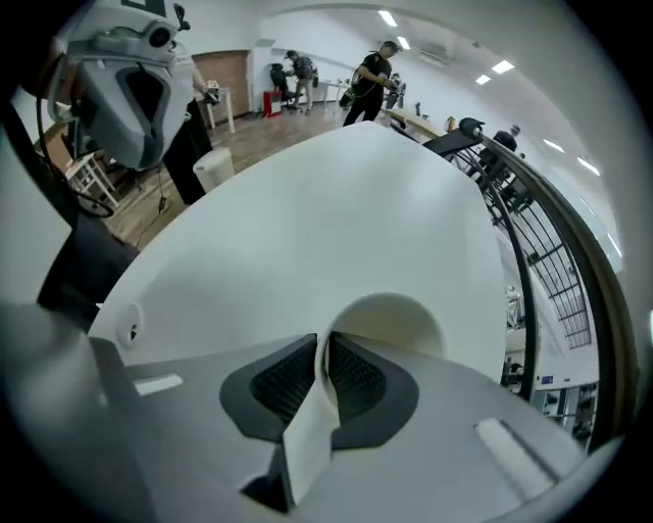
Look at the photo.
Along the viewing direction, how far away is pixel column 404, row 174?

Pixel column 404, row 174 sits about 36.0 cm away.

Tell me if pixel column 244, row 321 is farther away than pixel column 273, row 280. (Y/N)

N.

Please tell me the depth of pixel column 302, row 308 as seen from the camera.

The camera is 16.7 cm from pixel column 302, row 308.

I'd like the distance from the camera to pixel column 218, row 235.

The depth is 19.2 cm.

Now find how far pixel column 218, row 235 is from pixel column 302, row 308.

My estimate is 15.6 cm.

What's the depth of pixel column 229, row 207 in this frame?

The camera is 21.7 cm from pixel column 229, row 207.

How far is pixel column 245, row 223 from me, looking through this camera?

Roughly 20.8 cm from the viewpoint.

